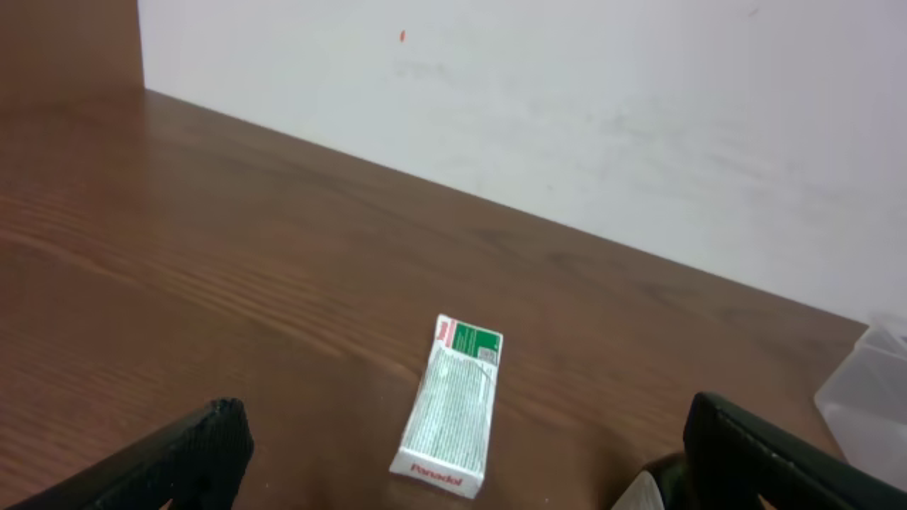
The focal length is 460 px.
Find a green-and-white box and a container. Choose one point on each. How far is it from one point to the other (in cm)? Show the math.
Green-and-white box: pixel (442, 454), depth ≈ 25.2 cm
Container: pixel (860, 397), depth ≈ 38.1 cm
Difference across the image ≈ 34.6 cm
Depth difference = 38.1 − 25.2 = 12.9 cm
Distance = √(difference across the image² + depth difference²) = √(34.6² + 12.9²) = 36.9 cm
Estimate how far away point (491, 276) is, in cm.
46.6
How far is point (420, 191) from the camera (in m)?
0.592
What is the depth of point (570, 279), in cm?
50.1
